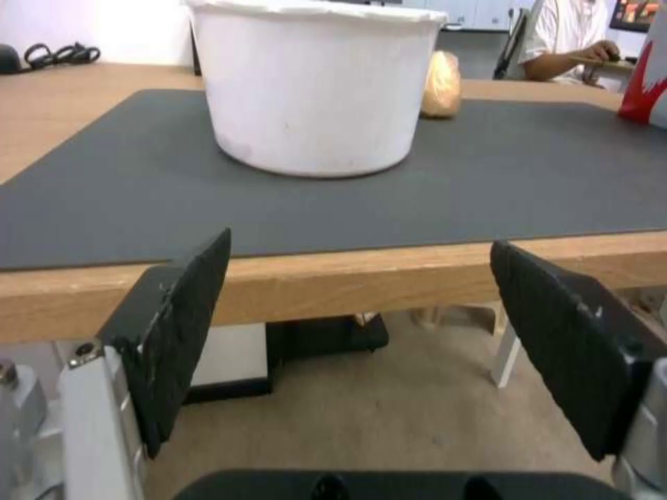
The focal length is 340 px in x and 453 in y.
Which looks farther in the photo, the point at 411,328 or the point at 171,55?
the point at 411,328

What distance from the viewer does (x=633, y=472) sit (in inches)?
2.90

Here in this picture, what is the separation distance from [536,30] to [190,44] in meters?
1.930

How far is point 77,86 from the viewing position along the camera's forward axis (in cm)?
51.1

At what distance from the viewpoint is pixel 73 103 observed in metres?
0.436

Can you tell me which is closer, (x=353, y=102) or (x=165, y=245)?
(x=165, y=245)

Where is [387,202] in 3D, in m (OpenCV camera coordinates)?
(0.043, -0.029, 0.269)

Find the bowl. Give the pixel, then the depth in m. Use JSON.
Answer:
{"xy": [313, 84], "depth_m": 0.243}

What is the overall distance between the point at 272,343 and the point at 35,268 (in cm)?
102.5

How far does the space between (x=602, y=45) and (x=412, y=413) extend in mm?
1599

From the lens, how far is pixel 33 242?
0.190 meters

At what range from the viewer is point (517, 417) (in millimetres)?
1124

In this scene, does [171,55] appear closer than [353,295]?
No

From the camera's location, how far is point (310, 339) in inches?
48.42

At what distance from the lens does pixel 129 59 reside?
2.396ft

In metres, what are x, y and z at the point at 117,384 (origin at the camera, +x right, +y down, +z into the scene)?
(-0.046, 0.021, 0.071)

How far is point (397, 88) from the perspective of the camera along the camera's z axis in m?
0.271

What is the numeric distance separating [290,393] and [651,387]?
44.29 inches
